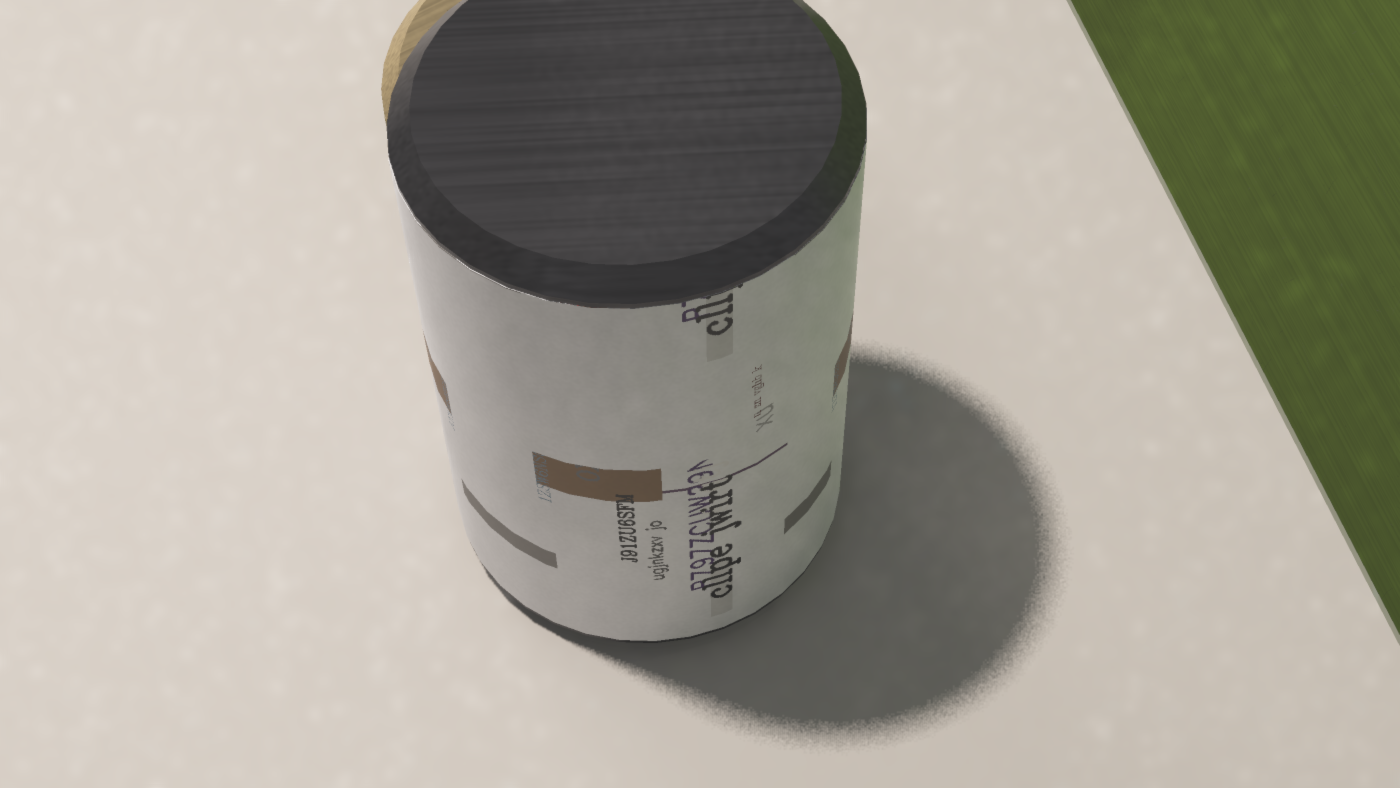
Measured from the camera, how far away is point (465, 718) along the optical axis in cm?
38.0

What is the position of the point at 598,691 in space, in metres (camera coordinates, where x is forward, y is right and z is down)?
(0.383, -0.019, 0.055)

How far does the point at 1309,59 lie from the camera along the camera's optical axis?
1.114 meters

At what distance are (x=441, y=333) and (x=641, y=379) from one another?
3.7 centimetres

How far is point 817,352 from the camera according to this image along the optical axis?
0.335m

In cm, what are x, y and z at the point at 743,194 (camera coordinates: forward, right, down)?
(30.7, 0.6, -2.9)

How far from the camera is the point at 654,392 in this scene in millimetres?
319

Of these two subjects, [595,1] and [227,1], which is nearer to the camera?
[595,1]

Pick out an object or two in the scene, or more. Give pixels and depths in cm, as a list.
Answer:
- can (636, 295): 30.0 cm

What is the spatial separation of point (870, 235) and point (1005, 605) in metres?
0.092

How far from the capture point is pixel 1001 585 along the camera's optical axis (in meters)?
0.395

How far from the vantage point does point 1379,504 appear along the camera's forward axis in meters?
1.149

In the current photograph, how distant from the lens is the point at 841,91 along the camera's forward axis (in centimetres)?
31.9

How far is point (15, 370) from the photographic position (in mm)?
427

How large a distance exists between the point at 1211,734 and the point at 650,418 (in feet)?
0.415

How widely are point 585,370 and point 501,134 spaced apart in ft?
0.124

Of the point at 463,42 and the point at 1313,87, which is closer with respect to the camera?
the point at 463,42

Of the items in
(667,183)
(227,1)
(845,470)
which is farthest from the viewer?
(227,1)
